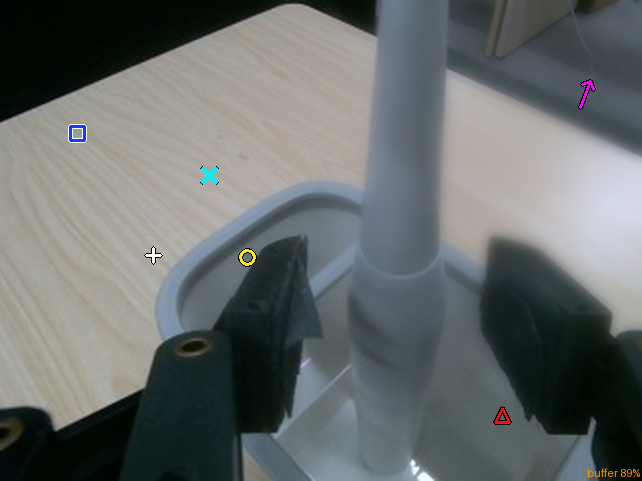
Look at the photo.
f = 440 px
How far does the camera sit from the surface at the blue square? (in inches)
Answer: 14.6 inches.
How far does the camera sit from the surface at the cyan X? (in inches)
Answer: 12.8 inches.
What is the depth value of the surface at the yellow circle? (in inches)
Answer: 5.8 inches.
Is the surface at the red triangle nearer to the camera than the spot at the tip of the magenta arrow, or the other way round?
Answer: The surface at the red triangle.
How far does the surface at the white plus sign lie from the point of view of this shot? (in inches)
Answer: 11.1 inches.
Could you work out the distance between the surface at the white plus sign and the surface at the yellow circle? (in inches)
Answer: 6.2 inches.
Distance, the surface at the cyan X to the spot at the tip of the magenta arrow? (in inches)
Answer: 54.7 inches.
